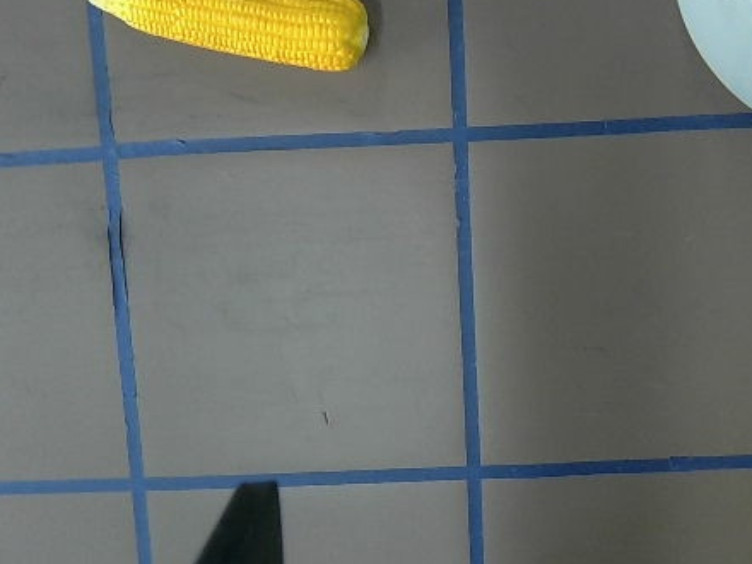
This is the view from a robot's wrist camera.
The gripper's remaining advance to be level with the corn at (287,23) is three hundred thirty-eight millimetres.
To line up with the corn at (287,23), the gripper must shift left.
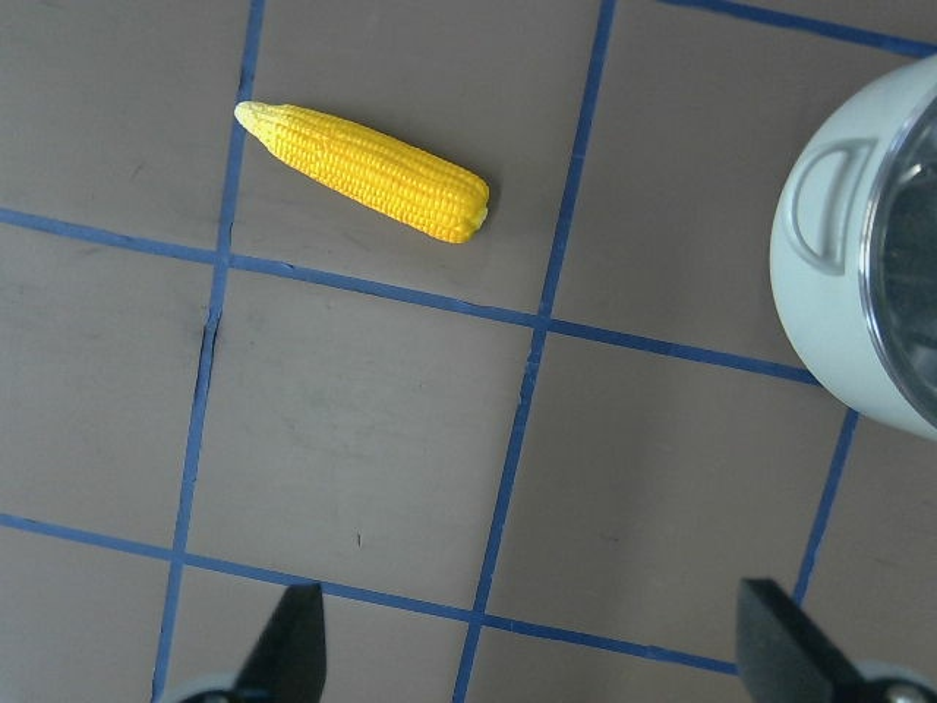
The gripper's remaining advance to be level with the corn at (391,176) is two hundred ninety-eight millimetres.
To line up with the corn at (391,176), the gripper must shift left.
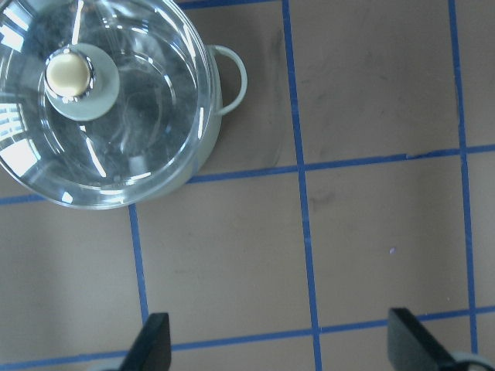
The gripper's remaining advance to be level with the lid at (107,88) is two hundred millimetres.
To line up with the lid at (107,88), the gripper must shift left.
